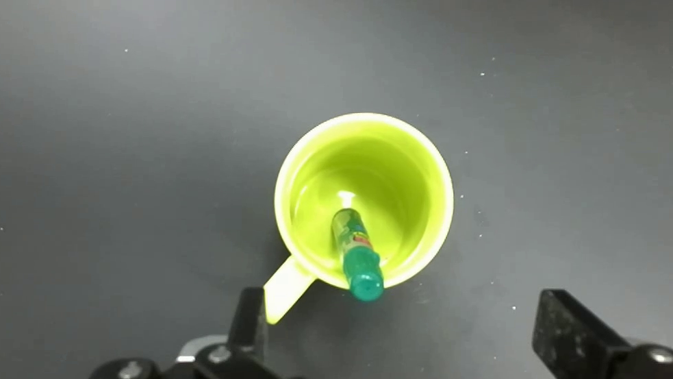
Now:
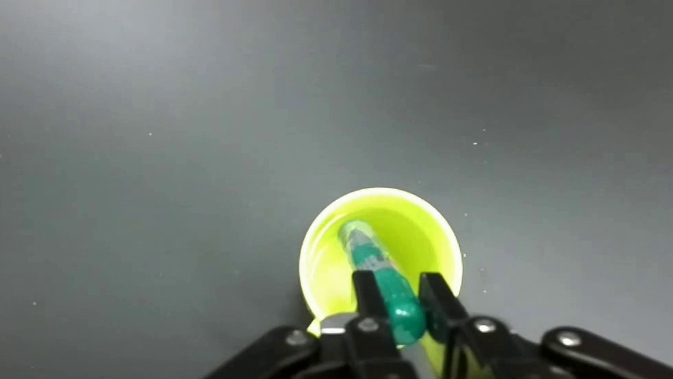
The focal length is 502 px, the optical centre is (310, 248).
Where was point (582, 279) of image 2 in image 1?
[584, 224]
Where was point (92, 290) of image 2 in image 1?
[64, 218]
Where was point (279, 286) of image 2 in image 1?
[263, 219]
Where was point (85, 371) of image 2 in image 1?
[59, 301]
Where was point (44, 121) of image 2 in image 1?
[9, 32]
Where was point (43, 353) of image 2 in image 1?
[15, 282]
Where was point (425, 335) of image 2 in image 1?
moved
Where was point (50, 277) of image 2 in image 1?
[20, 203]
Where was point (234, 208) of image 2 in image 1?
[216, 135]
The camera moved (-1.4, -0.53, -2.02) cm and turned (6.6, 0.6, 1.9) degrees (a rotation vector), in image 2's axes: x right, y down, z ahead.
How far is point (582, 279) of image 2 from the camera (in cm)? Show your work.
In image 1: (584, 224)
Lens distortion: small
With the camera's turn undone = (584, 224) rotated by (-6.6, -0.6, -1.9) degrees = (577, 273)
Parallax in y = 273 - 279 = -6 px, too small to triangulate
Depth ~ 36.5 cm
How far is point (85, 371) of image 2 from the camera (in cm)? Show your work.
In image 1: (59, 301)
Lens distortion: small
With the camera's turn undone = (59, 301) rotated by (-6.6, -0.6, -1.9) degrees = (50, 370)
Parallax in x = 50 - 85 = -35 px
Pixels from centre = 50 - 310 = -260 px
Depth = (focal length * move right - pixels from centre * move ahead) / parallax = (502 * (-1.4) - (-260) * (-2.02)) / (-35) = (-702.8 - 525.2) / (-35) = -1228 / (-35) = 35.1 cm
